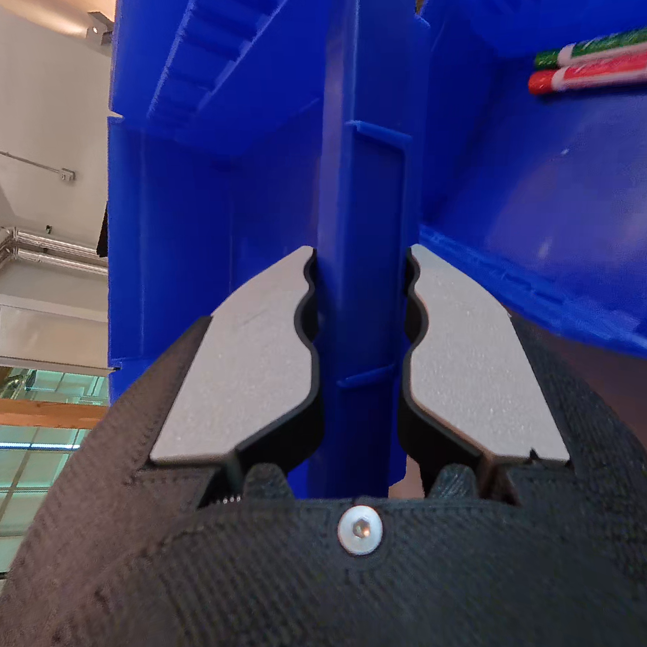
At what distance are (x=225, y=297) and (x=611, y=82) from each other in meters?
0.339

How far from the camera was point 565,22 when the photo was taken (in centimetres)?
22.6

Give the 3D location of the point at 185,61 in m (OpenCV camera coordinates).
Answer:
(-0.074, -0.142, 0.192)

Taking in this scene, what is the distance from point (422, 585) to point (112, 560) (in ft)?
0.134

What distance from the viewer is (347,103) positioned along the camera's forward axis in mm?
101

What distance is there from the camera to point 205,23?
0.512ft

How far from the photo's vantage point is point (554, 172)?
24.9cm

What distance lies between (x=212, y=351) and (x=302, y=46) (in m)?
0.154

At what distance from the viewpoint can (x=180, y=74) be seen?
20.6cm

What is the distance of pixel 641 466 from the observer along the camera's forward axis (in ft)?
0.197

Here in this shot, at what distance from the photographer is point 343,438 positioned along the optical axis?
0.404 feet

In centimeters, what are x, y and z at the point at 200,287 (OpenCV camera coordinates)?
(-10.5, -3.5, 33.5)

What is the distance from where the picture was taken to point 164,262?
32.1 centimetres

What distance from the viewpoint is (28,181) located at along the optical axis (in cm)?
422.6

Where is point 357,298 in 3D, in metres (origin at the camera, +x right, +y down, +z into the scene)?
(0.011, -0.009, 0.115)

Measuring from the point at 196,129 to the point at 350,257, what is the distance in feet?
0.789

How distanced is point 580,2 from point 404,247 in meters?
0.253
